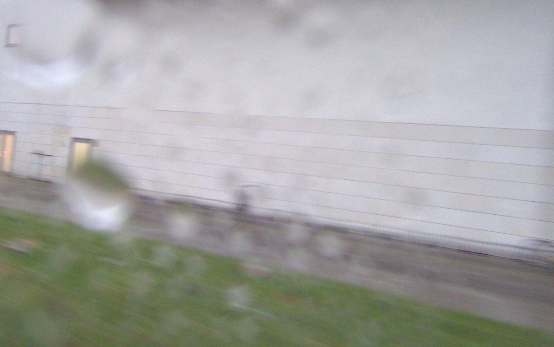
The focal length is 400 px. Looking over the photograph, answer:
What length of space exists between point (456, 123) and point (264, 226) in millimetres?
6275

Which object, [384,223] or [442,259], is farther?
[384,223]

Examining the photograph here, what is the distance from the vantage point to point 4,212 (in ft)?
24.8

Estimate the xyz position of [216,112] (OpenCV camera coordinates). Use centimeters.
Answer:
(-231, -221, 1498)

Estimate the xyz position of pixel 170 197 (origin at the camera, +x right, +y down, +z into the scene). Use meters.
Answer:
(-4.09, 0.89, 15.04)

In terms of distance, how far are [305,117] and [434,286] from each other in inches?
312

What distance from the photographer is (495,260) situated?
35.6 ft

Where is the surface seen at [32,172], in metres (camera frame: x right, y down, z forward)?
(-11.82, -0.06, 18.31)

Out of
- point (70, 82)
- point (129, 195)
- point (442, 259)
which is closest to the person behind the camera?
point (442, 259)

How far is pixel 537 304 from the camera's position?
261 inches

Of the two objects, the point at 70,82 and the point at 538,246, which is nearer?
the point at 538,246

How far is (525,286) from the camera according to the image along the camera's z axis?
8026 mm

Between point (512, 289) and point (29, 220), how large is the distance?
8.99 meters

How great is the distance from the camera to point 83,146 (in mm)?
17334

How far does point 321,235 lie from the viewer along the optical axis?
11.4 m

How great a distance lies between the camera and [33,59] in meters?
18.8

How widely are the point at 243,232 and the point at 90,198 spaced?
669cm

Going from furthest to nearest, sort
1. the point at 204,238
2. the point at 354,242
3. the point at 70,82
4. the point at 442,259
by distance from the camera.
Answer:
the point at 70,82 > the point at 354,242 > the point at 442,259 > the point at 204,238

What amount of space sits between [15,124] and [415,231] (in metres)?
18.9

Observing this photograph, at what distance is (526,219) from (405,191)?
3090 millimetres

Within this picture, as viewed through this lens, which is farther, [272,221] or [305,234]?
[272,221]

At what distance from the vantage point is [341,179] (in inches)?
520

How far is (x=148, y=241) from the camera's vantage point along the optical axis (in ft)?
21.6
